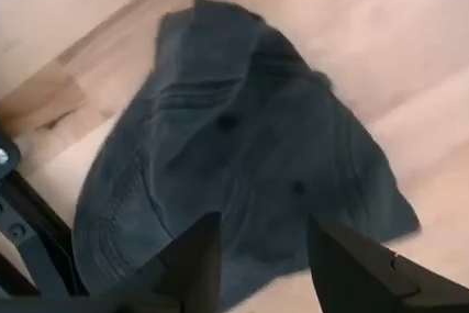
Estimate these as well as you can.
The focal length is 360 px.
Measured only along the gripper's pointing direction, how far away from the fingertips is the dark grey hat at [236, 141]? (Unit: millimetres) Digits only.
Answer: 96
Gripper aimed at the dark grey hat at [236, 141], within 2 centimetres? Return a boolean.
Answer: True
